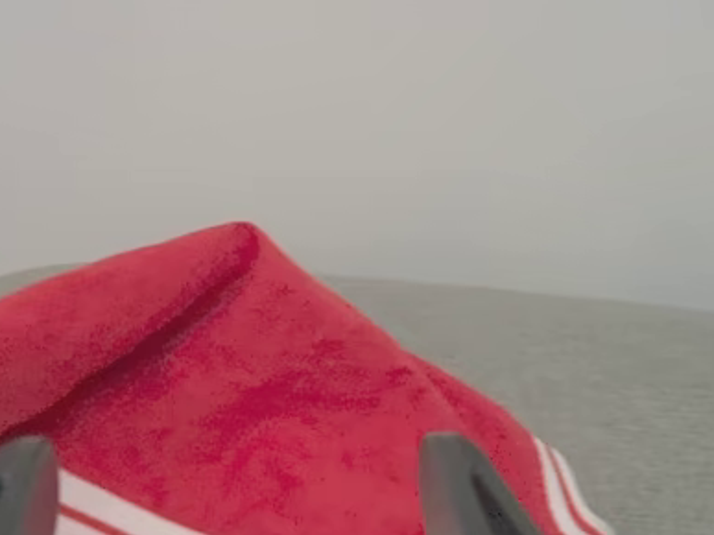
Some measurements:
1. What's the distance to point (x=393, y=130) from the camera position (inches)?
23.7 in
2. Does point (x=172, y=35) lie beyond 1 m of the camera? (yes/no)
No
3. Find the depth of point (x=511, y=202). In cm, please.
61.5 cm
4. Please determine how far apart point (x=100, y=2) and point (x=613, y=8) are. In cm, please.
31.7 cm
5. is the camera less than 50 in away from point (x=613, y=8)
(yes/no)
Yes
